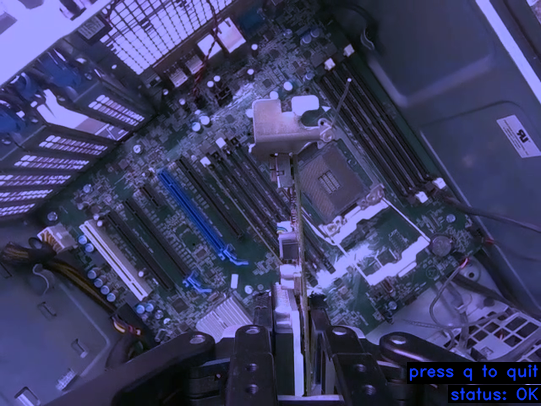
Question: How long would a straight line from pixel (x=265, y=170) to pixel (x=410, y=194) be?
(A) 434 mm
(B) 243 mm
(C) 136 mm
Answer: C

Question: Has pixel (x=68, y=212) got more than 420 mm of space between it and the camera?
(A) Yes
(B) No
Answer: B

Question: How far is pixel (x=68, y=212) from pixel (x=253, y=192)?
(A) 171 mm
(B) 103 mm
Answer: A

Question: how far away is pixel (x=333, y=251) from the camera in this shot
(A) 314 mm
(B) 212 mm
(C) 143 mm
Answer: A

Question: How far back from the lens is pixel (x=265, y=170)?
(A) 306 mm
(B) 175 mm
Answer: A

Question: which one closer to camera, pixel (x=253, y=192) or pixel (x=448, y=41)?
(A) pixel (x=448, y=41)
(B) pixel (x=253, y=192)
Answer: A

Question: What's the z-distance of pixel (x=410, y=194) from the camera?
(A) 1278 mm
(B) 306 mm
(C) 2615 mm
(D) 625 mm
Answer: B

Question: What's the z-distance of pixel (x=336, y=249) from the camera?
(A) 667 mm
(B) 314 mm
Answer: B

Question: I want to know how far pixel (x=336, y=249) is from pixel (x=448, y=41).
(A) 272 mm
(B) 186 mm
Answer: B

